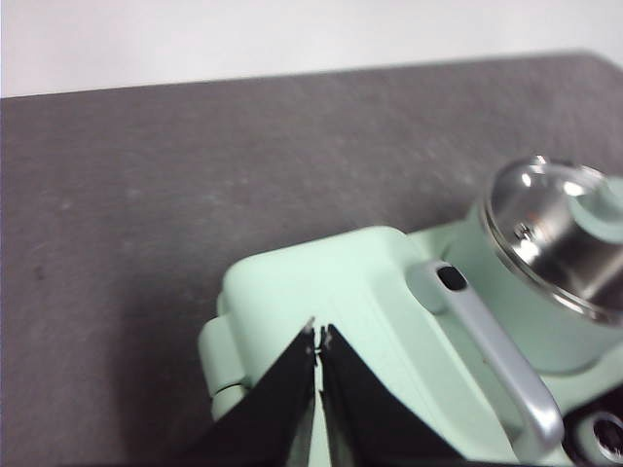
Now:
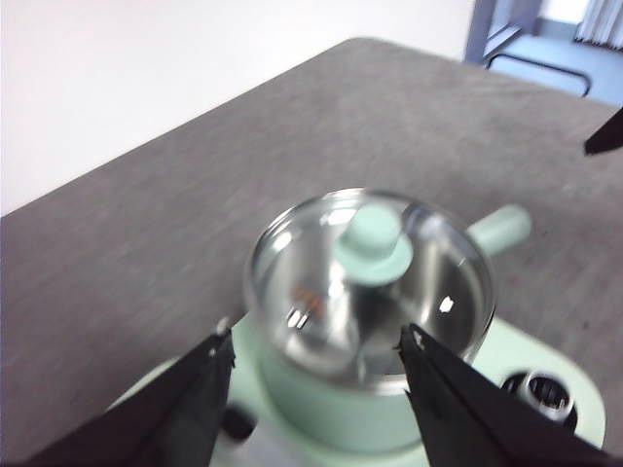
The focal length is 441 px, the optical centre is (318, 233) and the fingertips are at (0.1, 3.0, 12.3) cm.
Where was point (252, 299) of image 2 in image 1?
[485, 205]
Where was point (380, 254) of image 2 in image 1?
[615, 218]
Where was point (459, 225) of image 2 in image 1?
out of view
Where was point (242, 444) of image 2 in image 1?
[454, 293]
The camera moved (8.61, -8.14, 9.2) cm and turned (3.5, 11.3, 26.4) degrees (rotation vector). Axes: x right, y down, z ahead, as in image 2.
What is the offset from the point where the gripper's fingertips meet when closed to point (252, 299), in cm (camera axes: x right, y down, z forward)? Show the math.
Same point in image 1: (485, 205)
Lens distortion: small
Corrected for the turn = (485, 205) rotated by (-3.5, -11.3, -26.4) degrees = (372, 183)
Shift in x = 372 - 252 = 120 px
Pixels from centre = 372 - 318 = 54 px
Depth = (focal length · move right - pixels from centre · move ahead) / shift = (441 · 8.61 - 54 · 9.2) / 120 = (3797.01 - 496.8) / 120 = 3300.21 / 120 = 27.5 cm
Right of the camera = (x - centre x) · depth / focal length = (252 - 318) · 27.5 / 441 = -4.1 cm
Down from the camera = (y - centre y) · depth / focal length = (299 - 233) · 27.5 / 441 = 4.1 cm
Offset = (right, down, depth) - fingertips = (-4.1, 4.1, 27.5) - (0.1, 3.0, 12.3) = (-4.2, 1.1, 15.2) cm
Would closing now pinch that exact spot? no
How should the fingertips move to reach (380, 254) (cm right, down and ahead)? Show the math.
Same point in image 1: (615, 218)
Lens distortion: small
Corrected for the turn = (615, 218) rotated by (-3.5, -11.3, -26.4) degrees = (476, 146)
Shift in y = 146 - 254 = -108 px
Pixels from centre = 146 - 233 = -87 px
Depth = (focal length · move down - pixels from centre · move ahead) / shift = (441 · (-8.14) - (-87) · 9.2) / (-108) = (-3589.74 - (-800.4)) / (-108) = -2789.34 / (-108) = 25.8 cm
Right of the camera = (x - centre x) · depth / focal length = (380 - 318) · 25.8 / 441 = 3.6 cm
Down from the camera = (y - centre y) · depth / focal length = (254 - 233) · 25.8 / 441 = 1.2 cm
Offset = (right, down, depth) - fingertips = (3.6, 1.2, 25.8) - (0.1, 3.0, 12.3) = (3.5, -1.8, 13.5) cm
Would closing now pinch that exact spot? no
